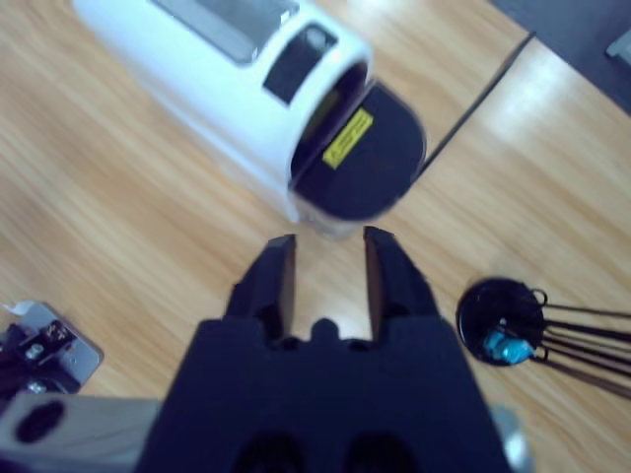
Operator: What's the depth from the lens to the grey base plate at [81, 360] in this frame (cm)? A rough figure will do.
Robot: 35 centimeters.
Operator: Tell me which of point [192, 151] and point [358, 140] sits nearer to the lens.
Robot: Point [358, 140].
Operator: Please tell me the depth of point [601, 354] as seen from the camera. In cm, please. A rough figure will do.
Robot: 30 centimeters.
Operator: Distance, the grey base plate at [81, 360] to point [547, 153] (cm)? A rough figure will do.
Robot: 65 centimeters.
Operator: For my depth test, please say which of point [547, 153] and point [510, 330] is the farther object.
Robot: Point [547, 153].
